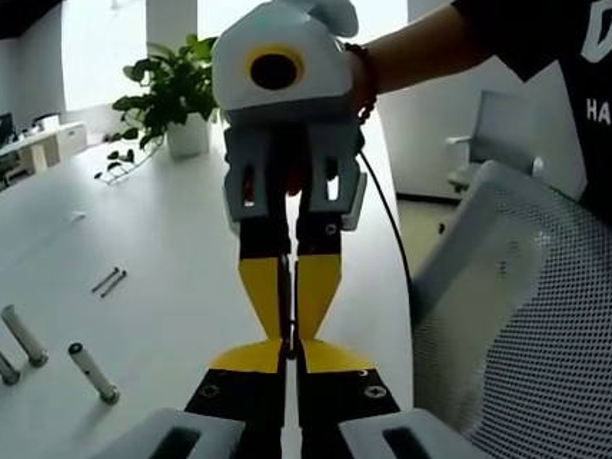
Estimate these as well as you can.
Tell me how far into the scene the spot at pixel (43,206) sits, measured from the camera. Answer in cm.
51.3 centimetres
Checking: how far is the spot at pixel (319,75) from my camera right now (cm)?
13.5 centimetres
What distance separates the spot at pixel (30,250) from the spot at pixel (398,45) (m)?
0.606 metres
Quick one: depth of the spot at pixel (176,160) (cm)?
78.7 centimetres
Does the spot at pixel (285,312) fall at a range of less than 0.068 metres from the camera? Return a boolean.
false
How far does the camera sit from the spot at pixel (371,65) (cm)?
23.0 centimetres
